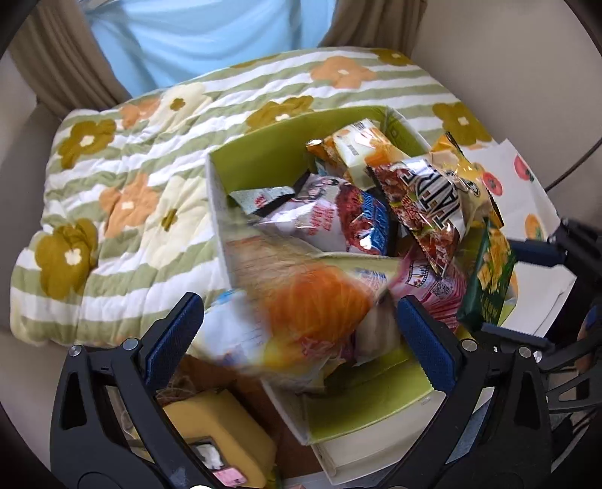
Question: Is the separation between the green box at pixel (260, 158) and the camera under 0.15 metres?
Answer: No

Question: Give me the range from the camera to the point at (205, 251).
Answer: Approximately 0.508 metres

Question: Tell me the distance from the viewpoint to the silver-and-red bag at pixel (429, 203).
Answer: Approximately 0.174 metres

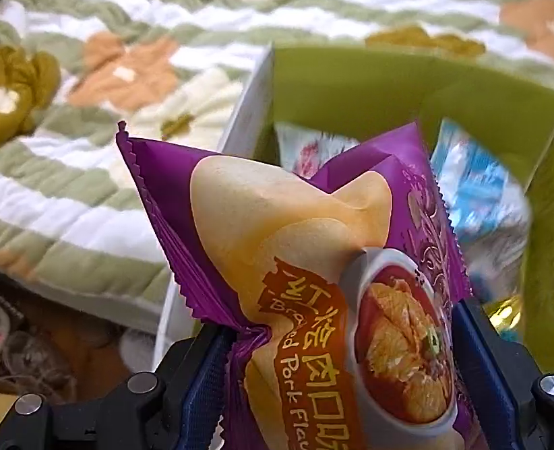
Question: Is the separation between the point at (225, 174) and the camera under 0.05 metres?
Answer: No

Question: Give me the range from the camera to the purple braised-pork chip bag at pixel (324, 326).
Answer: Approximately 0.079 metres

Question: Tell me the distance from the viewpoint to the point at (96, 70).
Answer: Approximately 0.726 metres

